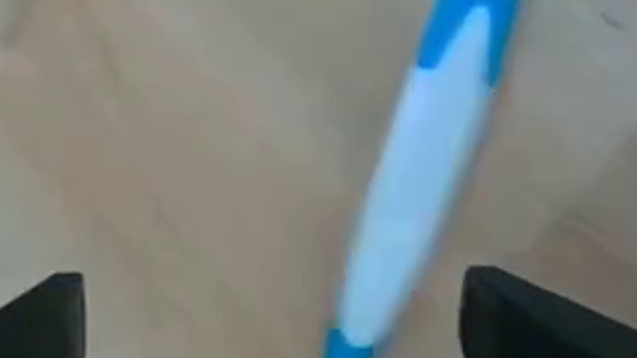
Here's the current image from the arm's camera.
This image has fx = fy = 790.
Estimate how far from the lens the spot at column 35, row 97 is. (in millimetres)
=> 185 mm
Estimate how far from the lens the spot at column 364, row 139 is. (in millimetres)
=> 144 mm
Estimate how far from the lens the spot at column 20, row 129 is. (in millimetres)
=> 188 mm
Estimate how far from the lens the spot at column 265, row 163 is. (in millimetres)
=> 154 mm
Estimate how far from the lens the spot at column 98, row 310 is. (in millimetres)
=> 179 mm
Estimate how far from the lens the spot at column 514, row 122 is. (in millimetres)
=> 131 mm
